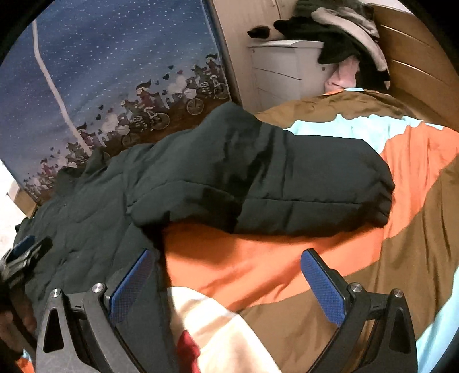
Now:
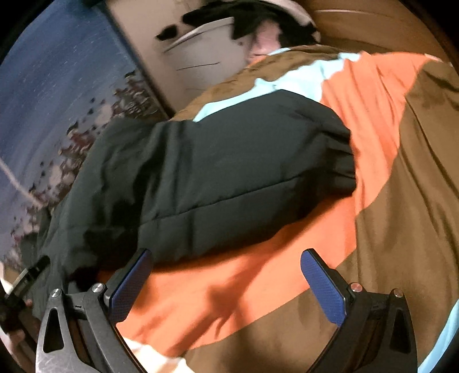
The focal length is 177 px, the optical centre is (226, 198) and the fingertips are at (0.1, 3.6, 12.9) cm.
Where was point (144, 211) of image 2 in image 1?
[252, 189]
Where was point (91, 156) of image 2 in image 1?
[210, 128]
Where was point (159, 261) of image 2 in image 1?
[256, 229]
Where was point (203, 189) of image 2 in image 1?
[303, 190]
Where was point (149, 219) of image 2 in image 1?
[257, 196]
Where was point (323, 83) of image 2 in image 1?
[387, 141]
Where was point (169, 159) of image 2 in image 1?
[276, 158]
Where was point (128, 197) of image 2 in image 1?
[241, 174]
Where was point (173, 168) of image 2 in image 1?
[283, 167]
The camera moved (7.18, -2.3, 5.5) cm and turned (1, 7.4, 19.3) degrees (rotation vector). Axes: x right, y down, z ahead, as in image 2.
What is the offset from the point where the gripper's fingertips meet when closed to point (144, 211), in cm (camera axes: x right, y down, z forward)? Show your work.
Match in image 1: (252, 189)
Lens distortion: too large to triangulate
Depth by eye ≈ 13.9 cm
Right of the camera ≈ -7.0 cm
Down from the camera ≈ 1.1 cm
Offset = (right, down, depth) - fingertips = (-7.0, 1.1, 13.9) - (0.1, 3.6, 12.9) = (-7.1, -2.5, 1.0) cm
Between the fingers? no
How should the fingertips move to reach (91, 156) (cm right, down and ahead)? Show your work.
Match in image 1: (210, 128)
Lens distortion: too large to triangulate
Depth by eye ≈ 14.1 cm
Right of the camera ≈ -14.1 cm
Down from the camera ≈ -4.4 cm
Offset = (right, down, depth) - fingertips = (-14.1, -4.4, 14.1) - (0.1, 3.6, 12.9) = (-14.2, -8.0, 1.2) cm
Between the fingers? no
